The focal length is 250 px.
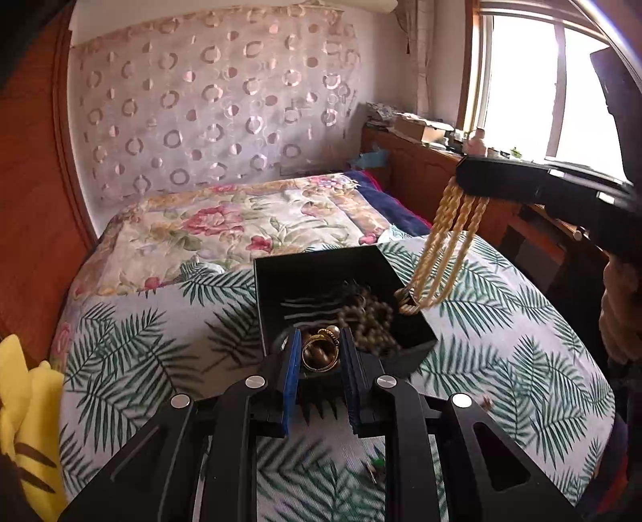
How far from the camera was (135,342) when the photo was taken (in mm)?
203

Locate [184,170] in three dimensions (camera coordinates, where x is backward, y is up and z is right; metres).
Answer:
(-1.586, 0.795, -1.057)

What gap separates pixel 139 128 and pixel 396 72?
220.1 centimetres

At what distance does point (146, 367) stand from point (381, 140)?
207.0 cm

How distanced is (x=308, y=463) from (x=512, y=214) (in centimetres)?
137.7

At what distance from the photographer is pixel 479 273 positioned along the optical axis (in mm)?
322

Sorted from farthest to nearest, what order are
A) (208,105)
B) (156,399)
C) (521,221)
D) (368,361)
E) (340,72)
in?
(340,72)
(208,105)
(521,221)
(156,399)
(368,361)

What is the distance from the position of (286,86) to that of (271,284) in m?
1.91

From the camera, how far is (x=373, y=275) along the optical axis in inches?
10.13

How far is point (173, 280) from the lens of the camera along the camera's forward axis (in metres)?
0.66

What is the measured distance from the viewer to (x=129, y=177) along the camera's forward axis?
4.543ft

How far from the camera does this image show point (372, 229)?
92.5cm

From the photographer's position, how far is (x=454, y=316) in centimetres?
25.8

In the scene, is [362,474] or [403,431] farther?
[362,474]

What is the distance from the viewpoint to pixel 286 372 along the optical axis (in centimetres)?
8.4

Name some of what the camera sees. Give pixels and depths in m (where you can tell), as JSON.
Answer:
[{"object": "open black box", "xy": [280, 276], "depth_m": 0.238}, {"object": "cream bead necklace", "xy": [441, 249]}, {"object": "yellow plush toy", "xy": [20, 401]}, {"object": "palm-leaf cloth", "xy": [140, 341], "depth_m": 0.206}, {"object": "floral quilt", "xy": [225, 224], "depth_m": 0.925}, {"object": "small bead", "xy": [486, 400], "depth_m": 0.176}]

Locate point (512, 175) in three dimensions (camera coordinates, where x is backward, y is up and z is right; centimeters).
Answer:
(-7.3, 4.0, 7.9)

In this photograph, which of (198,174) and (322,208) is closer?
(322,208)
